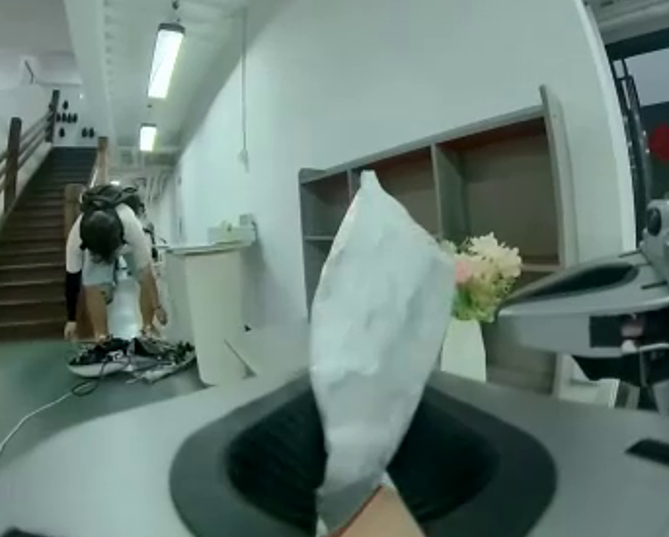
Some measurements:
From the viewpoint, the spot at x=213, y=94 is farther than the spot at x=215, y=291 by approximately 1.00 metres.
The spot at x=182, y=309 has a depth from the camera of 1.91 metres.
Out of the spot at x=98, y=149 and the spot at x=151, y=79, the one further from the camera is the spot at x=98, y=149.
The camera sees the spot at x=268, y=198 at a depth of 1.65 metres.
The camera sees the spot at x=543, y=176 at a depth of 0.52 metres.
The segment joining the spot at x=151, y=79 and the spot at x=215, y=291 has a length of 2.15 metres.
